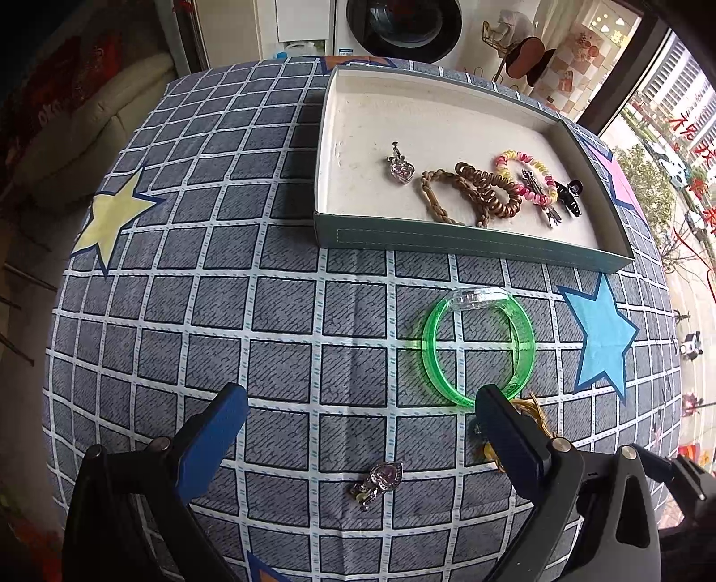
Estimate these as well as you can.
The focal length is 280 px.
Checking: how far is the box at 470,249 from the worktop at 224,314?
16.4 cm
Checking: how far is the heart charm at 381,484 from the spot at pixel 579,223?
28.9 cm
Checking: how far is the spot at pixel 571,331 from the spot at pixel 360,377?
16.9 cm
Checking: how far is the spot at pixel 428,237 from the spot at pixel 291,344?
10.3 cm
Checking: how far is the spot at pixel 428,455 from the spot at pixel 374,519?
5.2 cm
Looking at this photo, would you say the heart charm at 381,484 is nearer to the camera than the box at 470,249?
yep
